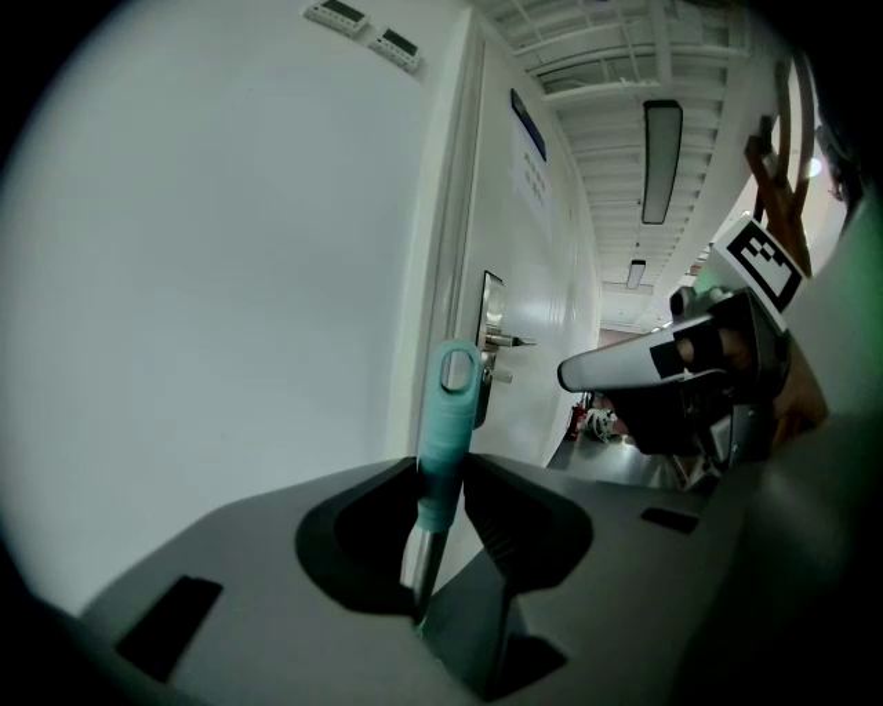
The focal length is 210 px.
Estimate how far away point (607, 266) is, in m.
2.952
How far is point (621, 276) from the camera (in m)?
3.112
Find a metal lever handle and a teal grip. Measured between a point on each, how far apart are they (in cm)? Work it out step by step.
Metal lever handle: pixel (494, 339), depth ≈ 39.0 cm
Teal grip: pixel (449, 410), depth ≈ 9.3 cm
Gap in the image plane ≈ 11.0 cm
Depth gap = 39.0 − 9.3 = 29.7 cm
Distance = √(gap in the image plane² + depth gap²) = √(11.0² + 29.7²) = 31.7 cm
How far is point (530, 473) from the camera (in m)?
0.071
